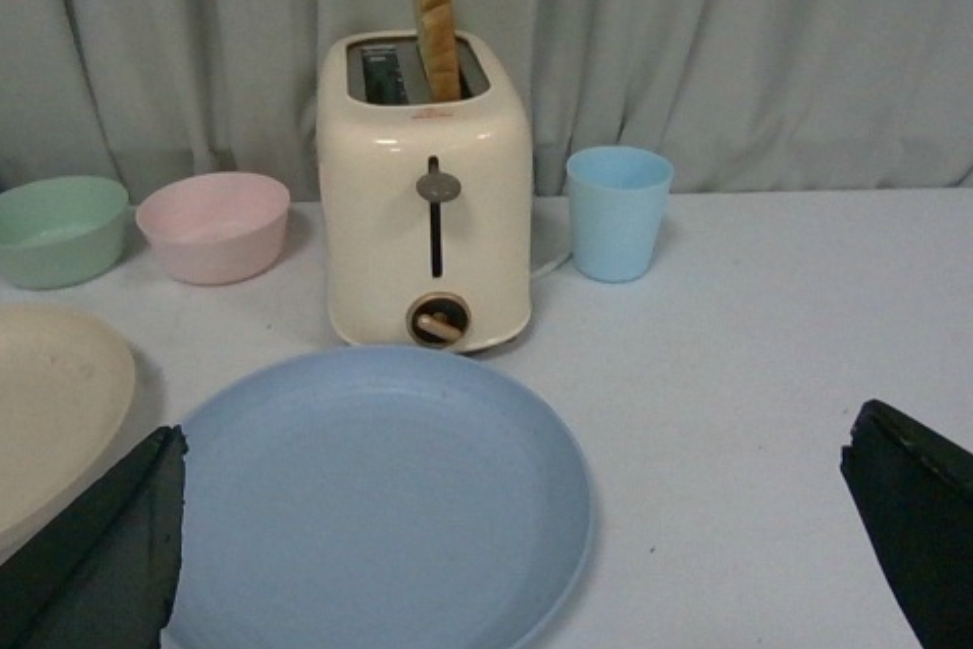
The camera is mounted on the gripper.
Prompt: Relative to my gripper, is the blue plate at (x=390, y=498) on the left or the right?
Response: left

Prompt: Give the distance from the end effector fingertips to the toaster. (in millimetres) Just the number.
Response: 353

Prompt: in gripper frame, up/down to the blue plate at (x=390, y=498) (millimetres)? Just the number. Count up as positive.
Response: -256

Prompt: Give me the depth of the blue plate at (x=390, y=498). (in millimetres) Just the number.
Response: 424

